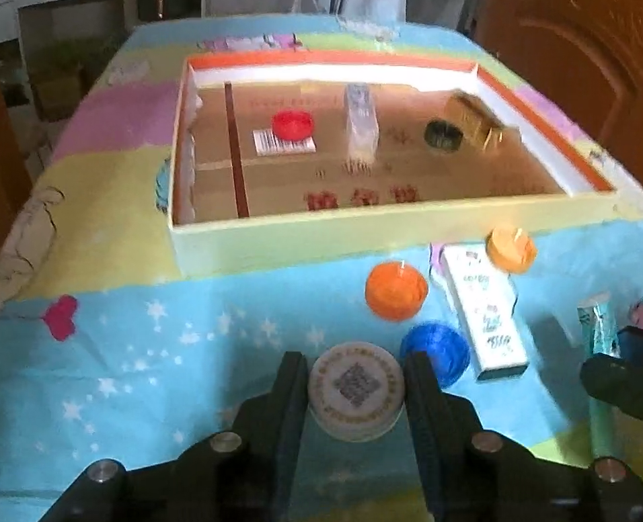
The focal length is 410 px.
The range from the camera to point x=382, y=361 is 11.9 cm.
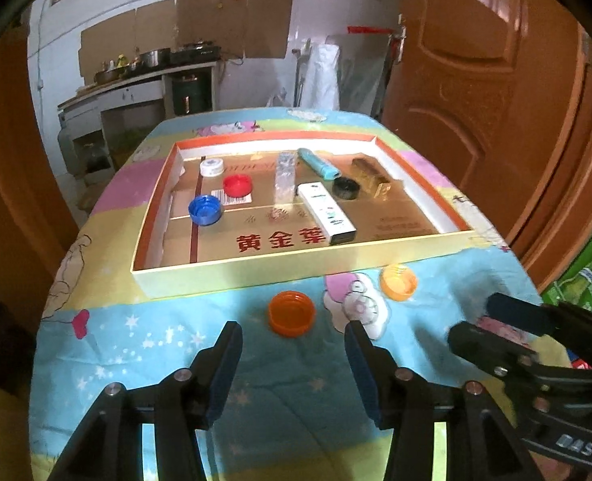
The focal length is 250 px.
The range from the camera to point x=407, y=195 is 28.7 cm.
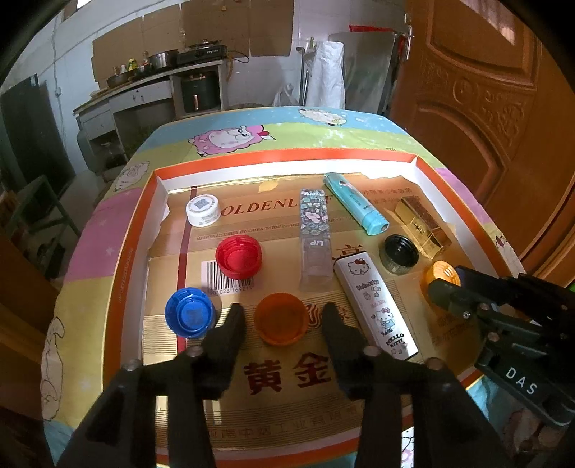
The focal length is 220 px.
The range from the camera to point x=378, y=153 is 21.2 cm.
